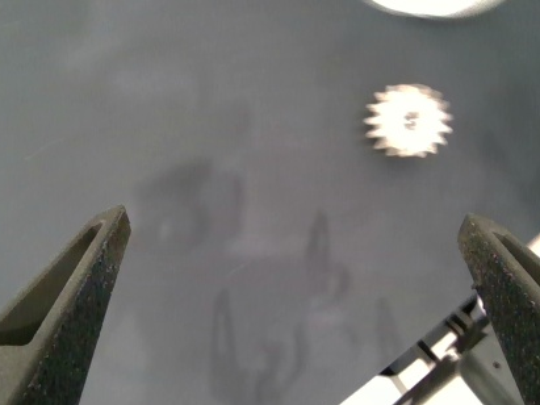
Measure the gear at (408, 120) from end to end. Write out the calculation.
Real size ≈ 4.8 cm
Edge pixels: (365, 120), (446, 120)
Apparent size = 446 − 365 = 81 px
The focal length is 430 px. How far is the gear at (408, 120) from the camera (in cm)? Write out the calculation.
Distance = focal length × real size / apparent size = 430 × 4.8 / 81 = 25.5 cm
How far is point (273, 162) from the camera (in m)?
0.268
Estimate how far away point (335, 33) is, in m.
0.263
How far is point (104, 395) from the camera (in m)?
0.269
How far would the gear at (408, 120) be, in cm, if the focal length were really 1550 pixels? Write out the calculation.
Distance = focal length × real size / apparent size = 1550 × 4.8 / 81 = 91.9 cm
